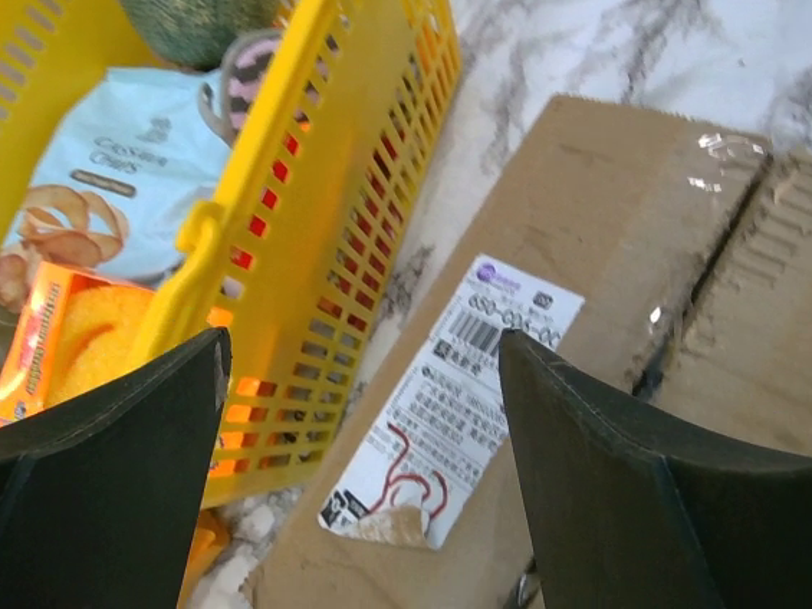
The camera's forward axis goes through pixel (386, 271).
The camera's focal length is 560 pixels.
Q: With x right, y down, z forward as the camera axes, give the position of the white label relative to the gripper's fingertips in metres.
A: (0.024, 0.047, 0.066)
